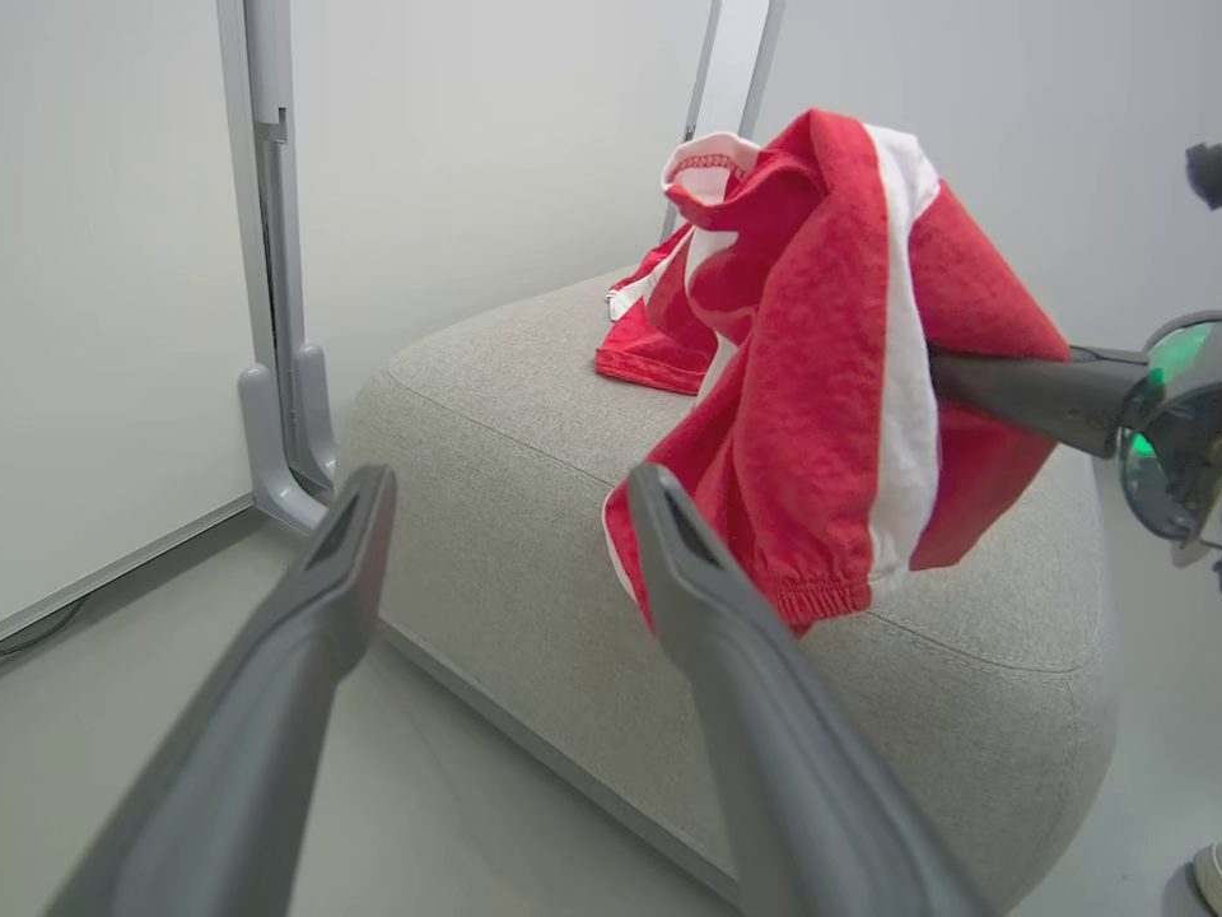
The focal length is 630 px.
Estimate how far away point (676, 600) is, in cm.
7.6
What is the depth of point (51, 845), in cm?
47.4
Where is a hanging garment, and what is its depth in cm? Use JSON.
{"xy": [826, 358], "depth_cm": 16.8}
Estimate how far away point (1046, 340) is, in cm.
17.4
